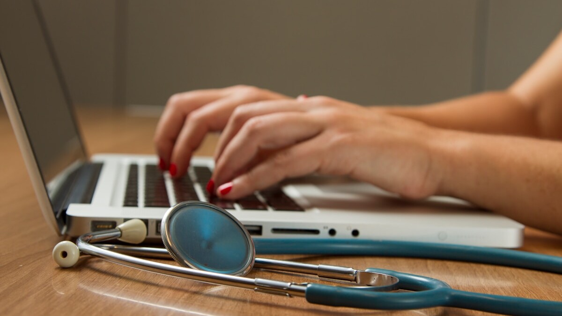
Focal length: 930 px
Which one's nearer, the laptop keyboard or the chrome metal tubing at <285, 266>?
[a] the laptop keyboard
[b] the chrome metal tubing
Answer:
[b] the chrome metal tubing
how far is the chrome metal tubing at <285, 266> from the laptop keyboard at <190, 193> in real life
[a] 23.9 cm
[b] 37.1 cm
[c] 15.4 cm
[d] 9.9 cm
Answer:
[c] 15.4 cm
